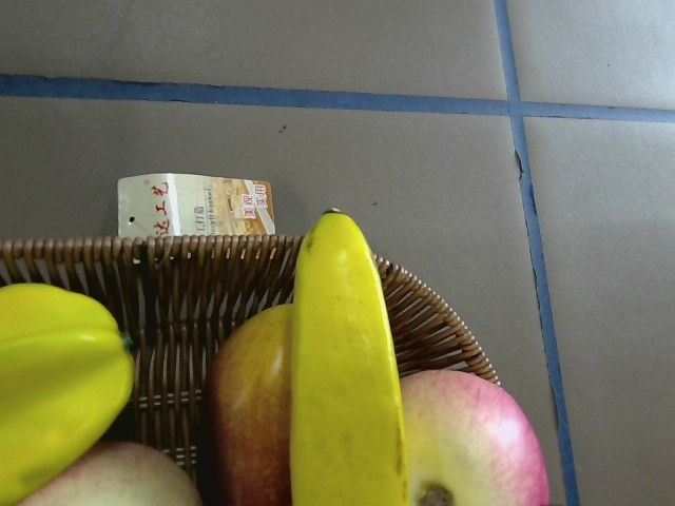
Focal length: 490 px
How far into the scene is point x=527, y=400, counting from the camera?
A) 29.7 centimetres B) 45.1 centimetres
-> A) 29.7 centimetres
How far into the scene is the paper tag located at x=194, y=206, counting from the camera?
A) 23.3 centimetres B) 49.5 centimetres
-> A) 23.3 centimetres
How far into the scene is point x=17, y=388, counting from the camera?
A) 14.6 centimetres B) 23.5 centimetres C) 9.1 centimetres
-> A) 14.6 centimetres
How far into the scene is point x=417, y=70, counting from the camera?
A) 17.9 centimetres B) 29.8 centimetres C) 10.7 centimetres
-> B) 29.8 centimetres
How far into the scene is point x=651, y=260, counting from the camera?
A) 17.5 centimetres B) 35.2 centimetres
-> B) 35.2 centimetres
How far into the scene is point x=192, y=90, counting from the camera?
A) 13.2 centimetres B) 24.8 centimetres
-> B) 24.8 centimetres
